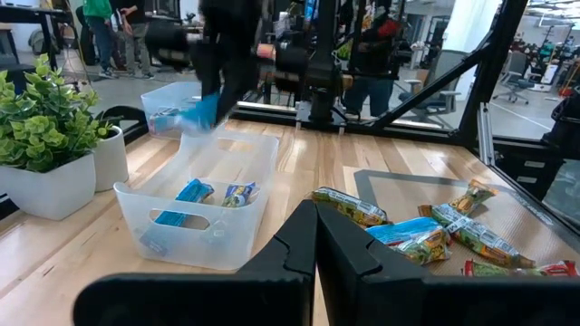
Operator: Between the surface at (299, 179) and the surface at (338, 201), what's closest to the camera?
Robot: The surface at (338, 201) is the nearer one.
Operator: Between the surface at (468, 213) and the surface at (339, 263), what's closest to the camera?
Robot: The surface at (339, 263) is the nearer one.
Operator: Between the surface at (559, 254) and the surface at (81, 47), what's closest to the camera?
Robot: The surface at (559, 254) is the nearer one.
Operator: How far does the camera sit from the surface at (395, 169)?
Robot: Roughly 566 mm.
